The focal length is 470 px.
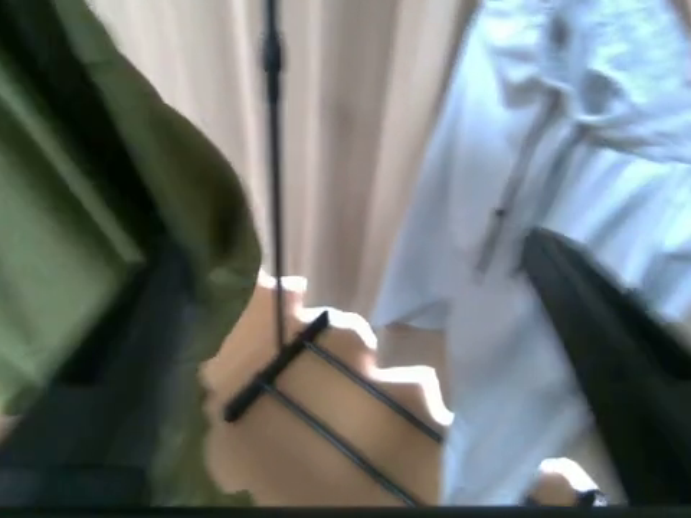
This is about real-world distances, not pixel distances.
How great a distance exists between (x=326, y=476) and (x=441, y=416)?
0.995ft

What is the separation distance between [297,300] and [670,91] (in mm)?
1070

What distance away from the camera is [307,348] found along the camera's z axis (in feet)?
3.963

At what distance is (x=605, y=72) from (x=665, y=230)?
139mm

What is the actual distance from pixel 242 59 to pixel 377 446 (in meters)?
0.868

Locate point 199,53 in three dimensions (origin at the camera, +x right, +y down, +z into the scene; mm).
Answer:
(-275, -386, 865)

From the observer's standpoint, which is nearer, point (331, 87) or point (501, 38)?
point (501, 38)

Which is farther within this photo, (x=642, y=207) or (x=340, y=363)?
(x=340, y=363)

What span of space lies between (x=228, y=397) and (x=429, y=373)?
48.7cm

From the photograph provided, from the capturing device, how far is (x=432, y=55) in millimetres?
626

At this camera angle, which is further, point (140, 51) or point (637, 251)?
point (140, 51)

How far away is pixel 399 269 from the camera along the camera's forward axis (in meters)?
0.854

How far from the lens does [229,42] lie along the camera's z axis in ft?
2.809

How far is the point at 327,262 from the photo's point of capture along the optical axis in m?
1.131

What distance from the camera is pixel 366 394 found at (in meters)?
1.128

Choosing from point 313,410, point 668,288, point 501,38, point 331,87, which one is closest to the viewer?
point 668,288

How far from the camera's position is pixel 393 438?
1064 mm

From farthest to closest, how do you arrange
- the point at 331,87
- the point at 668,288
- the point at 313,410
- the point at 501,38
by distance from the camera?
the point at 313,410, the point at 331,87, the point at 501,38, the point at 668,288

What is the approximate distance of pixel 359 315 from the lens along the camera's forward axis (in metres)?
1.213

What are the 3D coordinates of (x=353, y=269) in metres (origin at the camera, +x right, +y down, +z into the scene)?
(0.017, 0.026, 1.089)

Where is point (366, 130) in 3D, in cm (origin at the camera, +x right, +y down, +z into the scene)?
(3.5, -22.1, 80.1)

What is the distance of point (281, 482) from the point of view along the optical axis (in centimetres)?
99.5

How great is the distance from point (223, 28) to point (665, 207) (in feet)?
2.583
